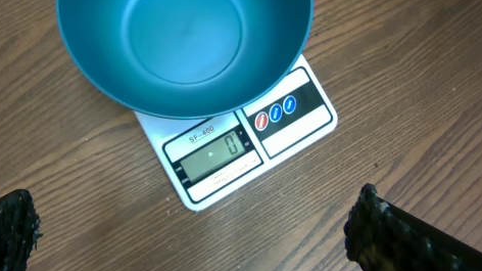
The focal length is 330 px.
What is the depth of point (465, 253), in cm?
6.2
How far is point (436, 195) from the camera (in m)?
0.291
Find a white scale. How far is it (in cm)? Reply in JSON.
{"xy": [294, 116], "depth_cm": 28.5}
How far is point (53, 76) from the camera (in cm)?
30.5
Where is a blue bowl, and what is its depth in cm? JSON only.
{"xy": [181, 9], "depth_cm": 28.9}
